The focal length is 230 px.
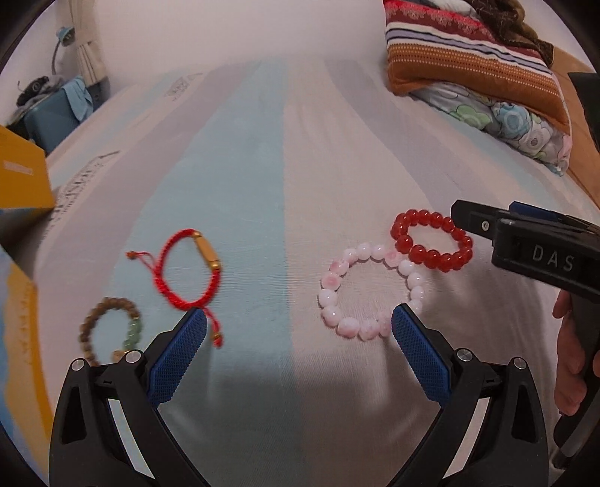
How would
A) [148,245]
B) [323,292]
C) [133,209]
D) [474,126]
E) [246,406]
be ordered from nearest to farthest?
[246,406] < [323,292] < [148,245] < [133,209] < [474,126]

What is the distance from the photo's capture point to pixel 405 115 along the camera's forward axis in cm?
42.2

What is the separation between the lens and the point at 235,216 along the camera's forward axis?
0.188m

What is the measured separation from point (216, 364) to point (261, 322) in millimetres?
37

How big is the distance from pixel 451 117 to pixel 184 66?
3.534 ft

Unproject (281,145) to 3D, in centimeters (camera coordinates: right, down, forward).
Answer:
(-2.2, -13.1, 28.1)

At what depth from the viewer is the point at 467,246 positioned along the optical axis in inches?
6.48

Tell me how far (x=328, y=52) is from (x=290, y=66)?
0.249 metres

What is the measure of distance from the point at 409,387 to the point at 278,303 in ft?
0.311

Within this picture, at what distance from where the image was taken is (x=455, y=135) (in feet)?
1.263

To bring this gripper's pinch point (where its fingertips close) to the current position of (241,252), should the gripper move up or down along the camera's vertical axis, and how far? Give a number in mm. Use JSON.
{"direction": "up", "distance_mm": 30}

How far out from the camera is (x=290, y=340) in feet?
0.402

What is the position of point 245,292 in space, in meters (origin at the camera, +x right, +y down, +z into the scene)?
(-0.033, 0.029, 0.142)

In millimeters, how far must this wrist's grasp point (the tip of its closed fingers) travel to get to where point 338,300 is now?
26

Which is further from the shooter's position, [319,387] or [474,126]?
[474,126]

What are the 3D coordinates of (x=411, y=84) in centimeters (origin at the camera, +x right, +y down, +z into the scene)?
(34.9, -49.7, 51.5)

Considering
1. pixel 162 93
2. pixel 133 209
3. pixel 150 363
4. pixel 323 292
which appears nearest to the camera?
pixel 150 363

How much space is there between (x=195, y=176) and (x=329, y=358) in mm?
228

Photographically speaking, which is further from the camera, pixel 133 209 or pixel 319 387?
pixel 133 209

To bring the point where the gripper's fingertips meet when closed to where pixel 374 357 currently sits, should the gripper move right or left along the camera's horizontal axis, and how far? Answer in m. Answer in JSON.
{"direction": "right", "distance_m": 0.044}

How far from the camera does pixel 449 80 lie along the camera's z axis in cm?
43.8

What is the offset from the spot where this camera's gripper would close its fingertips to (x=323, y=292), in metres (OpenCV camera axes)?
(0.015, -0.007, 0.004)

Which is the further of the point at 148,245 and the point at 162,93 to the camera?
the point at 162,93

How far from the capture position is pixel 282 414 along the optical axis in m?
0.096

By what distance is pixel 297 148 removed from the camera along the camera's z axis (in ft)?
0.907

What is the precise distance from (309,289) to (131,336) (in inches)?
4.90

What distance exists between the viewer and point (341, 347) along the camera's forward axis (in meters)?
0.120
